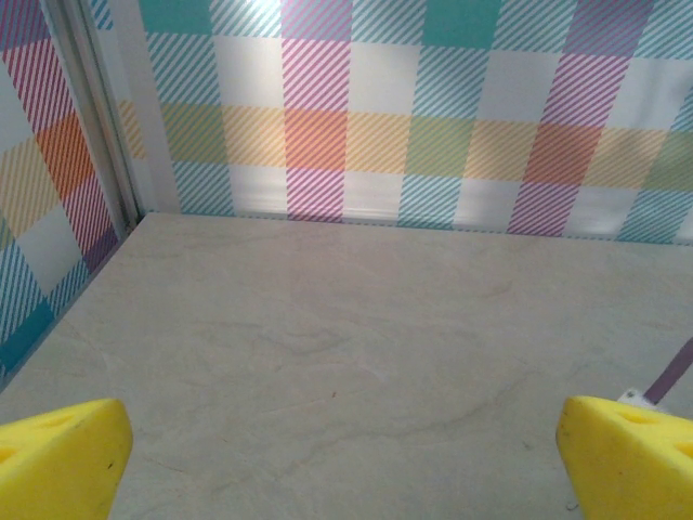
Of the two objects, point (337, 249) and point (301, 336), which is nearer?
point (301, 336)

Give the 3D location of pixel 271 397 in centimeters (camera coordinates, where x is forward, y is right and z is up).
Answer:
(40.8, -6.6, -13.0)

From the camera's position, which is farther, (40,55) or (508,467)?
(40,55)

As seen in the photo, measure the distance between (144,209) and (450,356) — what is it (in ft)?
1.737

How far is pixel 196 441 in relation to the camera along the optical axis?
36.9 cm

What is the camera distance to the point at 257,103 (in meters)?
0.582

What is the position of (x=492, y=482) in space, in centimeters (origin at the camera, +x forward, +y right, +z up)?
(35.0, 12.6, -18.3)

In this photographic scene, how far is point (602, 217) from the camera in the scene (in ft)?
2.136

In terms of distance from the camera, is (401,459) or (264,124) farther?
(264,124)

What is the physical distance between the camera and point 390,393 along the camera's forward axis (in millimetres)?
416

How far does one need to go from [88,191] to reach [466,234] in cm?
55.3

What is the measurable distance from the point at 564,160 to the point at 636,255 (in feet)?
0.590

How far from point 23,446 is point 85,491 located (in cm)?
1.6

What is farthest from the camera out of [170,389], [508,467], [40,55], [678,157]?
[678,157]

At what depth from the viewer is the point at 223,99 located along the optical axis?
22.85 inches

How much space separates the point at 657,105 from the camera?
21.86 inches

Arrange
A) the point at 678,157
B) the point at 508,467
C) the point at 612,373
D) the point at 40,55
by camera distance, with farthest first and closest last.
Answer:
1. the point at 678,157
2. the point at 40,55
3. the point at 612,373
4. the point at 508,467

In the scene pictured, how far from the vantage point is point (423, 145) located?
0.603m

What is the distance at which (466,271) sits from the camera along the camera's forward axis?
0.577m

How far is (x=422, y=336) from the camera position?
479 millimetres

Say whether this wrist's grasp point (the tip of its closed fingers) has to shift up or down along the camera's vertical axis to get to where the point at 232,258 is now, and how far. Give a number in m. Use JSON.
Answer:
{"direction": "up", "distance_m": 0.039}

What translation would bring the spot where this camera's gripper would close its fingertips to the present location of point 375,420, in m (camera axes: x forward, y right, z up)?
(0.299, 0.031, -0.112)

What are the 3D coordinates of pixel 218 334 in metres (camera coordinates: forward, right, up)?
(0.469, -0.135, -0.080)

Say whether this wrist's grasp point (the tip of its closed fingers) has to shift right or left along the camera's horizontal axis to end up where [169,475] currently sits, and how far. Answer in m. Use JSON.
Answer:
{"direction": "left", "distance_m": 0.141}

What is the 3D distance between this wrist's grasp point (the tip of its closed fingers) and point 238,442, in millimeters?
316

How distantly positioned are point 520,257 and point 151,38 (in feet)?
1.896

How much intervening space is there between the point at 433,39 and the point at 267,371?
0.440 metres
